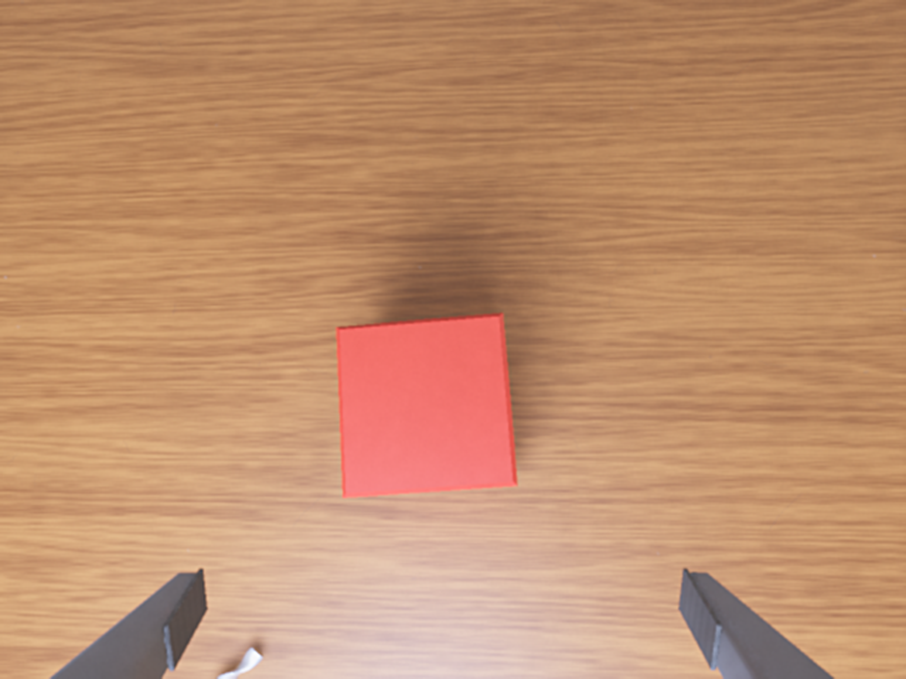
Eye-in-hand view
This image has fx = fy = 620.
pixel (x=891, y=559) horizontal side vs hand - right
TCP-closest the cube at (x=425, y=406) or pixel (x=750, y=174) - the cube at (x=425, y=406)
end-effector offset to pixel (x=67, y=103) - left by 0.177 metres, up by 0.106 metres and forward by 0.211 metres
